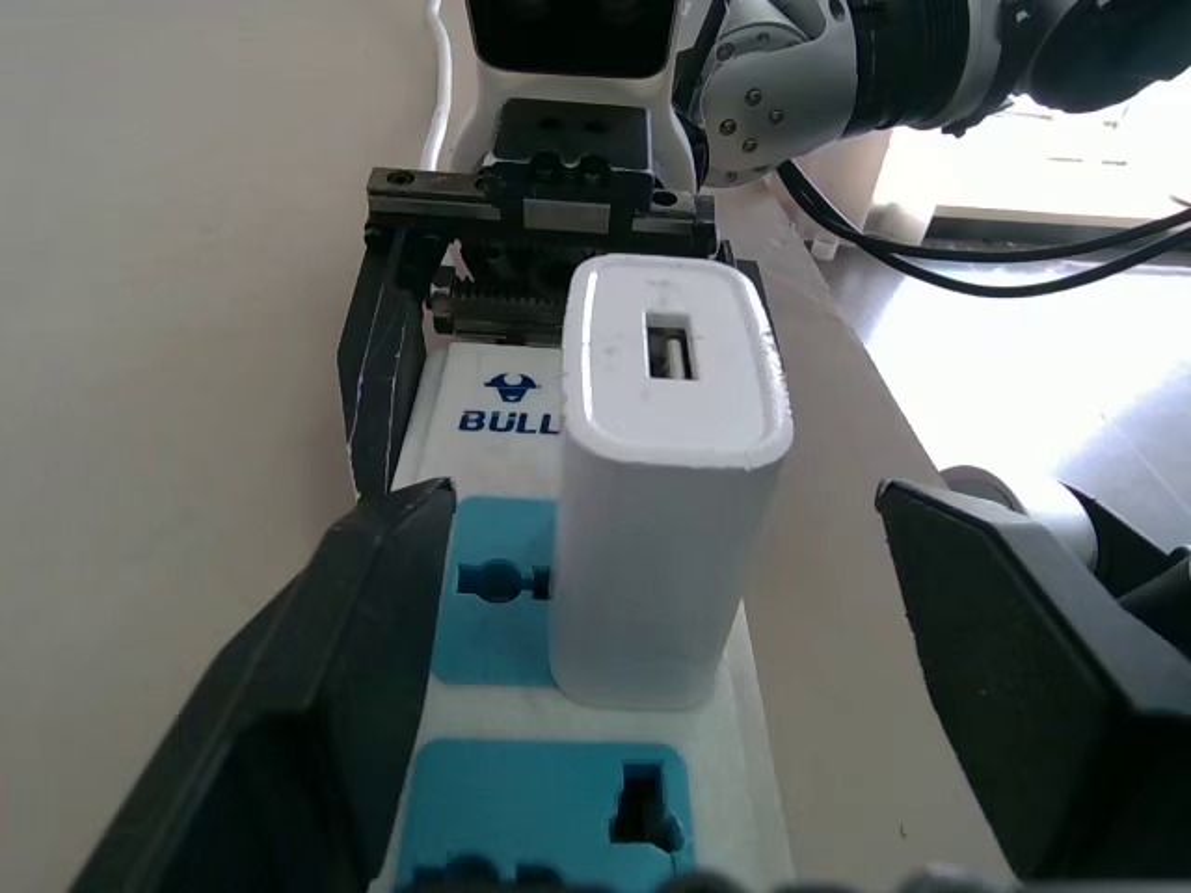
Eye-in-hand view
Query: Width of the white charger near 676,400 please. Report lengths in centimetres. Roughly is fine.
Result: Something like 2cm.
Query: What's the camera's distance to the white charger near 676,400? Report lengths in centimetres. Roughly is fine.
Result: I'd estimate 8cm.
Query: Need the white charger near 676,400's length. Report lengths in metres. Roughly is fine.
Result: Around 0.06m long.
